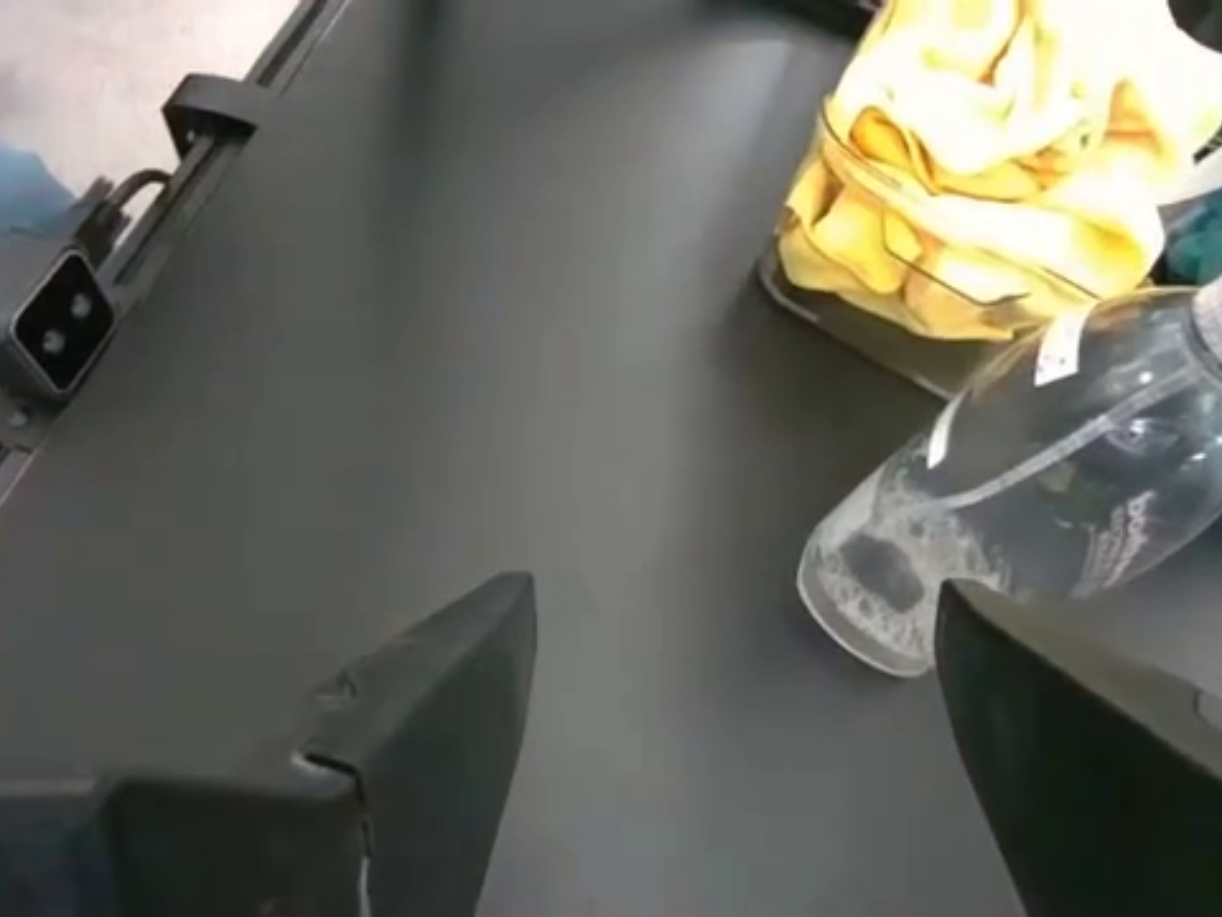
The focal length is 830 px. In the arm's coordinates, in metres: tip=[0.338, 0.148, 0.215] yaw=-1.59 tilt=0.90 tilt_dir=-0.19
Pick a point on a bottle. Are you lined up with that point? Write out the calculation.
Bottle: pixel (1088, 449)
Going straight down, the gripper lands at: (565, 818)
Gap right in the image ≈ 0.125 m
Gap up in the image ≈ 0.082 m
Image right, in the arm's axes = (cos(yaw), sin(yaw)) = (cos(-1.59), sin(-1.59)) = (-0.019, -1.000)
Image up, in the arm's axes = (-sin(yaw), cos(yaw)) = (1.000, -0.019)
Move = gap right × image right + gap up × image up = 0.125 × (-0.019, -1.000) + 0.082 × (1.000, -0.019) = (0.080, -0.127) m
Goal = tip + move = (0.338, 0.148) + (0.080, -0.127) = (0.418, 0.021) m
Length of the move = √(0.080² + (-0.127)²) = 0.150 m
Lined up (within 0.02 m)? 0.150 ≥ 0.02, so no
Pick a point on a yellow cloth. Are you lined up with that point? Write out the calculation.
Yellow cloth: pixel (1022, 113)
Going straight down, the gripper lands at: (565, 818)
Gap right in the image ≈ 0.168 m
Gap up in the image ≈ 0.276 m
Image right, in the arm's axes = (cos(yaw), sin(yaw)) = (cos(-1.59), sin(-1.59)) = (-0.019, -1.000)
Image up, in the arm's axes = (-sin(yaw), cos(yaw)) = (1.000, -0.019)
Move = gap right × image right + gap up × image up = 0.168 × (-0.019, -1.000) + 0.276 × (1.000, -0.019) = (0.273, -0.173) m
Goal = tip + move = (0.338, 0.148) + (0.273, -0.173) = (0.611, -0.025) m
Length of the move = √(0.273² + (-0.173)²) = 0.323 m
Lined up (within 0.02 m)? 0.323 ≥ 0.02, so no
